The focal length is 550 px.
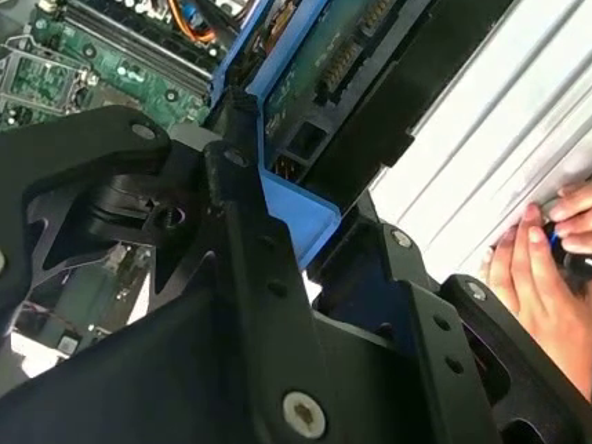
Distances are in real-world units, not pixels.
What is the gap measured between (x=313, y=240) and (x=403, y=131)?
0.107 ft

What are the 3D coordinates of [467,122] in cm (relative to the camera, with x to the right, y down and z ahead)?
(14.6, -8.6, 47.5)

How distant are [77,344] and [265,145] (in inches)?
12.91

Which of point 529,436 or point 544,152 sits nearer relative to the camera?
point 529,436

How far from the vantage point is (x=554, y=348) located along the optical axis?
0.54 m

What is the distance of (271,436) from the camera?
0.06 metres

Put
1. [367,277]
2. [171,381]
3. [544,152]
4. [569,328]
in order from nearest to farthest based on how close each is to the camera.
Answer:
[171,381] < [367,277] < [544,152] < [569,328]

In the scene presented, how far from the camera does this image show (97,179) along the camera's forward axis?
9.9 cm

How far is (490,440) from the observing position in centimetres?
8.1

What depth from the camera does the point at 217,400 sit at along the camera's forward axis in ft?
0.24

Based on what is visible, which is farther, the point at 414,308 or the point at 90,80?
the point at 90,80

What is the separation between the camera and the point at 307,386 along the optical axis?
0.233 feet

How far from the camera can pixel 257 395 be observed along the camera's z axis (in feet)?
0.22

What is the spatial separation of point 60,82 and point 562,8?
1.339 feet

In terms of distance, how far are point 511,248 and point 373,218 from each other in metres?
0.42

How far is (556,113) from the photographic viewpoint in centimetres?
46.9

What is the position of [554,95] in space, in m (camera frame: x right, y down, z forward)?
(0.213, -0.105, 0.461)

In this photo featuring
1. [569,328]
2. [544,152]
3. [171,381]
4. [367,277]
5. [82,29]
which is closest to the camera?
[171,381]

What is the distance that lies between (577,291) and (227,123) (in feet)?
1.56

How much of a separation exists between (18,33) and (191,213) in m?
0.39

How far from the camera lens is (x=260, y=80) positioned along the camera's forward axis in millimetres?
161

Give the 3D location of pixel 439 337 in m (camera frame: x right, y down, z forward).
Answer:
(0.024, 0.019, 0.095)

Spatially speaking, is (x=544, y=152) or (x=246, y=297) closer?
(x=246, y=297)
